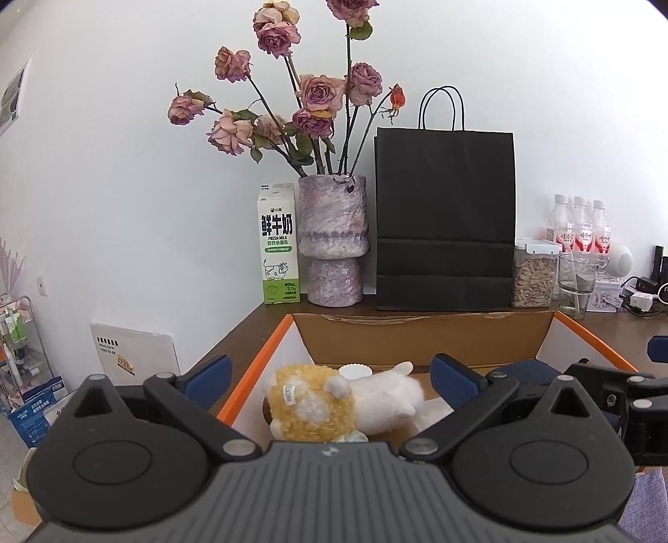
Edge to edge, how wide is the milk carton at 277,219?
=> 7cm.
Guess how far the black paper bag is from the lens.
=> 51cm.
Can you estimate how long the milk carton at 277,219 is?
=> 23cm.
